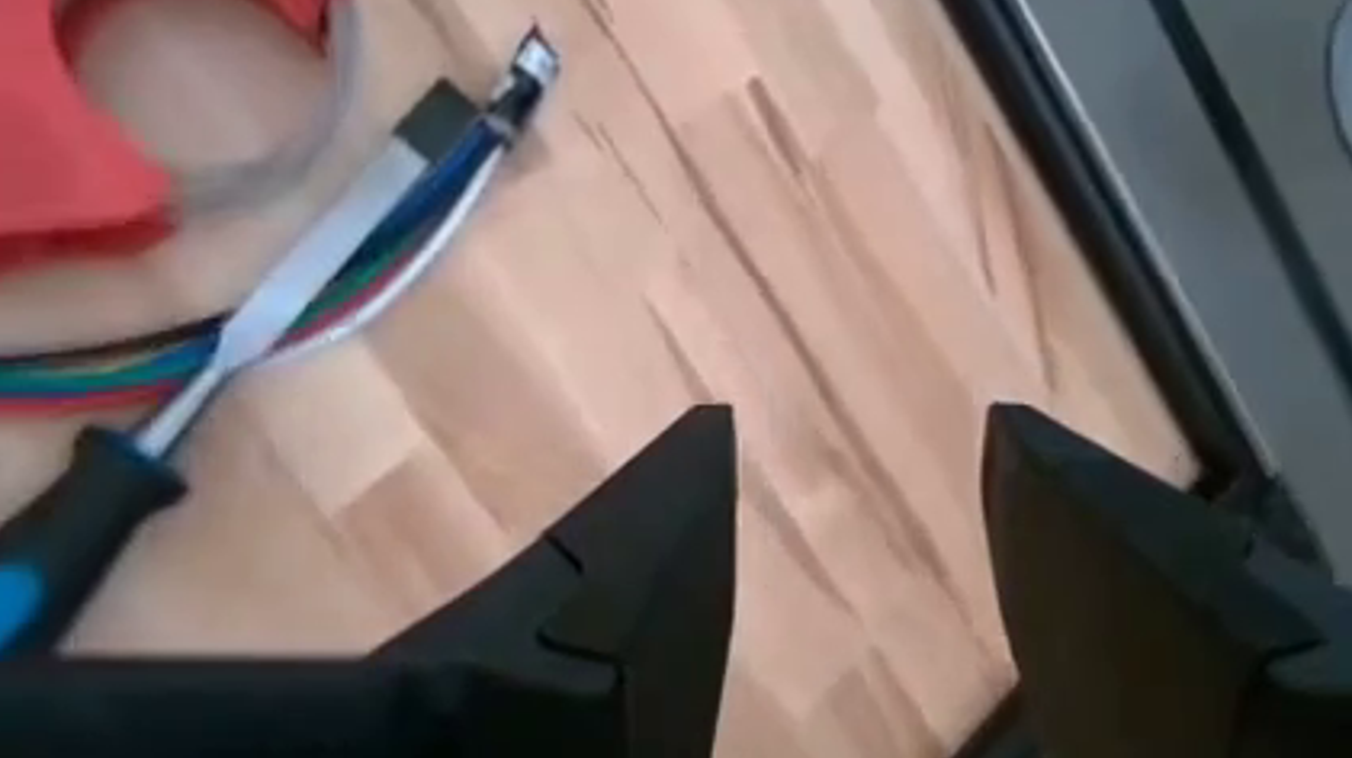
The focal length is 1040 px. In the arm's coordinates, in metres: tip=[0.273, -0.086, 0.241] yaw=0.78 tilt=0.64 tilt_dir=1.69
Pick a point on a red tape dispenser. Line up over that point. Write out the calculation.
Red tape dispenser: at (8, 181)
Going straight down, the gripper lands at: (471, 424)
Error right in the image ≈ -0.118 m
Error up in the image ≈ 0.057 m
Image right, in the arm's axes = (cos(yaw), sin(yaw)) = (cos(0.78), sin(0.78)) = (0.711, 0.703)
Image up, in the arm's axes = (-sin(yaw), cos(yaw)) = (-0.703, 0.711)
Move = error right · image right + error up · image up = -0.118 · (0.711, 0.703) + 0.057 · (-0.703, 0.711) = (-0.124, -0.042) m
Goal = tip + move = (0.273, -0.086) + (-0.124, -0.042) = (0.149, -0.128) m
Length of the move = √((-0.124)² + (-0.042)²) = 0.131 m
Lined up before moving (within 0.02 m)? 0.131 ≥ 0.02, so no
